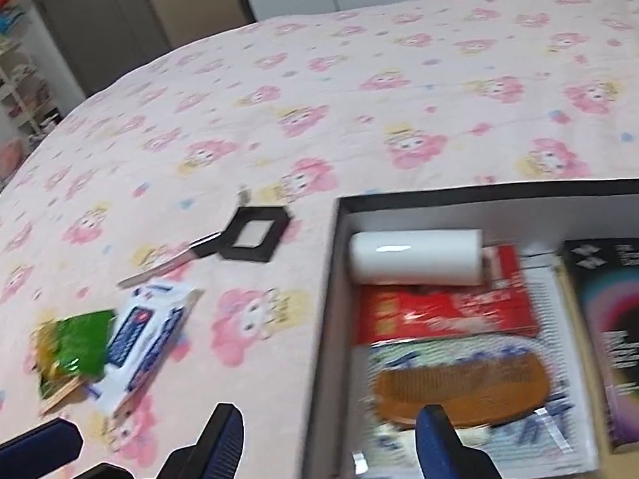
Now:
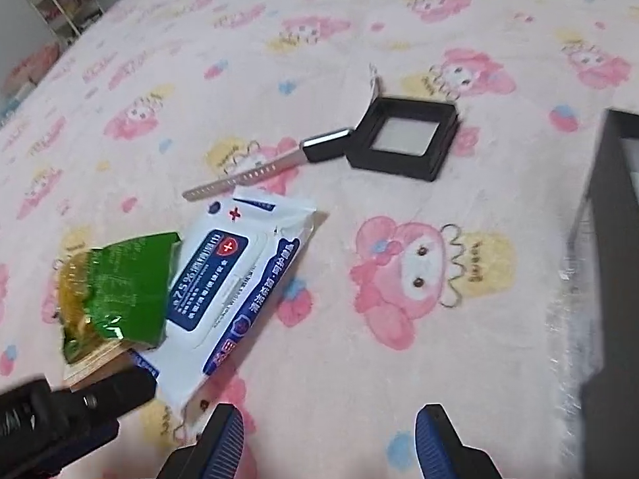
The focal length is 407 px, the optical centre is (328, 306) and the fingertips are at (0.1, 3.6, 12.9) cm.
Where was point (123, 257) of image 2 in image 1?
[79, 325]
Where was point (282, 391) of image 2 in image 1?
[170, 401]
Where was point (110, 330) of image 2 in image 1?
[71, 370]
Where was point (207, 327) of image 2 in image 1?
[129, 365]
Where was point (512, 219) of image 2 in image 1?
[313, 279]
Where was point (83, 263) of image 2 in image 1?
[52, 329]
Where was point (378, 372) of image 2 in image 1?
[222, 383]
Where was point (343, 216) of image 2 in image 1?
[212, 291]
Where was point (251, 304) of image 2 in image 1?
[154, 349]
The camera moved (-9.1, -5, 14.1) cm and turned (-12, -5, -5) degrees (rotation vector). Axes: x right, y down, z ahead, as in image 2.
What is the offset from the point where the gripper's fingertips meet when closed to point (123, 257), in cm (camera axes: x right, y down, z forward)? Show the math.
In image 1: (79, 325)
Lens distortion: too large to triangulate
Depth ≈ 27.1 cm
Right of the camera ≈ -15.1 cm
Down from the camera ≈ -3.6 cm
From the fingertips = (right, down, depth) − fingertips = (-15.1, -3.6, 27.1) − (0.1, 3.6, 12.9) = (-15.2, -7.2, 14.2) cm
Between the fingers? no
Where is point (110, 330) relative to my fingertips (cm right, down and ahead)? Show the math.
In image 1: (71, 370)
Lens distortion: too large to triangulate
Depth ≈ 24.7 cm
Right of the camera ≈ -14.7 cm
Down from the camera ≈ 1.6 cm
From the fingertips = (right, down, depth) − fingertips = (-14.7, 1.6, 24.7) − (0.1, 3.6, 12.9) = (-14.8, -2.0, 11.8) cm
Between the fingers? no
